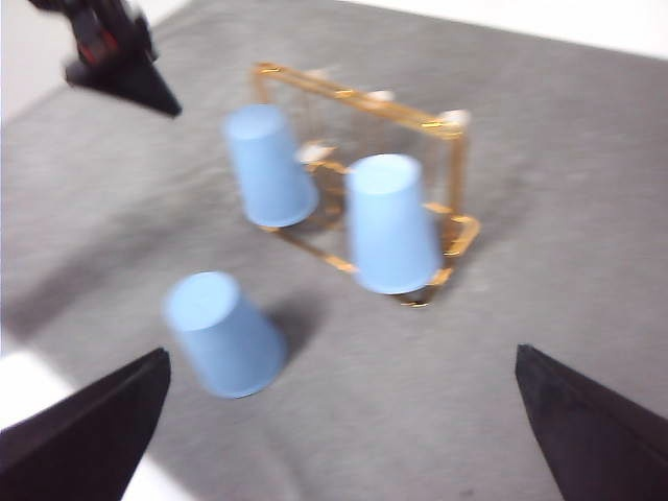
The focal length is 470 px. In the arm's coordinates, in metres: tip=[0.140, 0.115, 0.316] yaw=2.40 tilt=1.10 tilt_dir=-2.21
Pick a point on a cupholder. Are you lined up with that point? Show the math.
Cupholder: at (449, 130)
Going straight down, the gripper lands: below the picture
Offset right in the picture ≈ 0.062 m
Offset up in the picture ≈ 0.260 m
Picture right, in the arm's axes = (cos(yaw), sin(yaw)) = (cos(2.40), sin(2.40)) = (-0.737, 0.675)
Picture up, in the arm's axes = (-sin(yaw), cos(yaw)) = (-0.675, -0.737)
Move = offset right × picture right + offset up × picture up = 0.062 × (-0.737, 0.675) + 0.260 × (-0.675, -0.737) = (-0.221, -0.150) m
New position = tip + move = (0.140, 0.115) + (-0.221, -0.150) = (-0.081, -0.035) m
Distance to move = √((-0.221)² + (-0.150)²) = 0.267 m
Lined up (within 0.02 m)? 0.267 ≥ 0.02, so no
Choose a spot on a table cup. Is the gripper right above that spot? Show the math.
Table cup: at (225, 334)
Going straight down, the gripper lands: below the picture
Offset right in the picture ≈ -0.133 m
Offset up in the picture ≈ 0.138 m
Picture right, in the arm's axes = (cos(yaw), sin(yaw)) = (cos(2.40), sin(2.40)) = (-0.737, 0.675)
Picture up, in the arm's axes = (-sin(yaw), cos(yaw)) = (-0.675, -0.737)
Move = offset right × picture right + offset up × picture up = -0.133 × (-0.737, 0.675) + 0.138 × (-0.675, -0.737) = (0.005, -0.191) m
New position = tip + move = (0.140, 0.115) + (0.005, -0.191) = (0.145, -0.076) m
Distance to move = √(0.005² + (-0.191)²) = 0.191 m
Lined up (within 0.02 m)? 0.191 ≥ 0.02, so no
